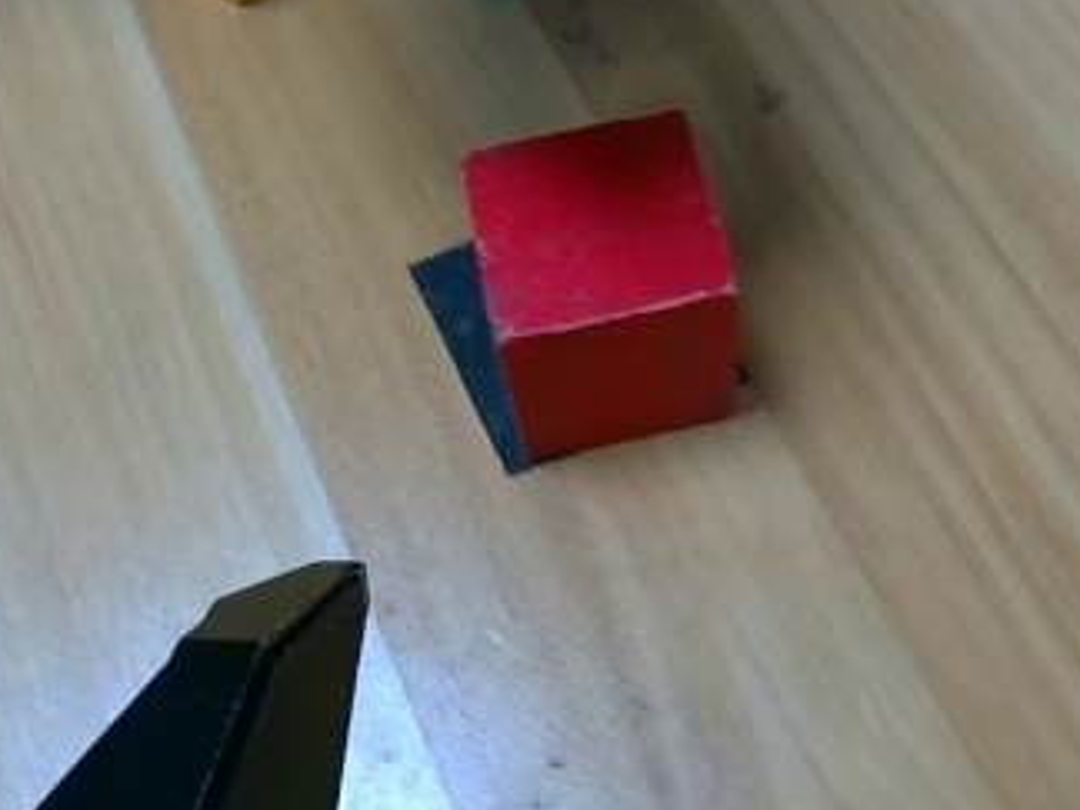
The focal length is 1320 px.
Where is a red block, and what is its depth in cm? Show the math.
Pixel: (605, 258)
Edge pixels: (574, 132), (645, 434)
Size in the image = √((645 - 574)² + (434 - 132)²) = 310 px
Real size ≈ 5.4 cm
Depth = focal length · real size / size in the image = 1320 · 5.4 / 310 = 23.0 cm
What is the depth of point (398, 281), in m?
0.26
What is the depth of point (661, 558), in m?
0.23
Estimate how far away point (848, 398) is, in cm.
24.6
